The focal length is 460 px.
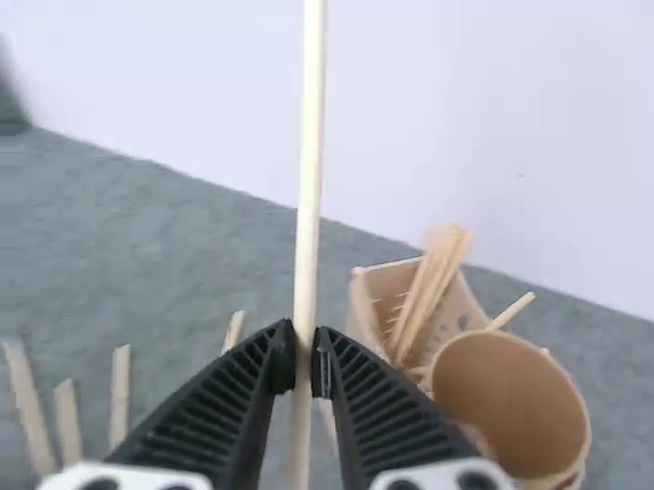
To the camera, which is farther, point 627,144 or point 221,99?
point 221,99

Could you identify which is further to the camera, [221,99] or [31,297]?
[221,99]

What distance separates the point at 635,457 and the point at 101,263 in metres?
0.502

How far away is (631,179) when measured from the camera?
1.361ft

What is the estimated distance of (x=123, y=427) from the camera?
0.344 metres

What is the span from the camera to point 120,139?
0.558 meters

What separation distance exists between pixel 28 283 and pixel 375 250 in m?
0.327

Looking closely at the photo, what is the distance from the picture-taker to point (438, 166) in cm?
46.4

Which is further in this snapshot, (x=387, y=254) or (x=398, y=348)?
(x=387, y=254)

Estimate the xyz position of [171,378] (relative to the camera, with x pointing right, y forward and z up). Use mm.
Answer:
(-133, 372, -107)

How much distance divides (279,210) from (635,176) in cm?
34.5

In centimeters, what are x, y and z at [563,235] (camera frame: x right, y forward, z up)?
(23.3, 47.7, 1.1)

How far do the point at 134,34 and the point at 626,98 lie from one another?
447 millimetres

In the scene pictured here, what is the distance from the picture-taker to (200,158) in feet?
1.784

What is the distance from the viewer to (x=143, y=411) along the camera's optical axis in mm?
353

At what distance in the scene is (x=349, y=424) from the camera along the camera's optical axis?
0.301ft

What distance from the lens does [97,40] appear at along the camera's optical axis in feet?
1.541
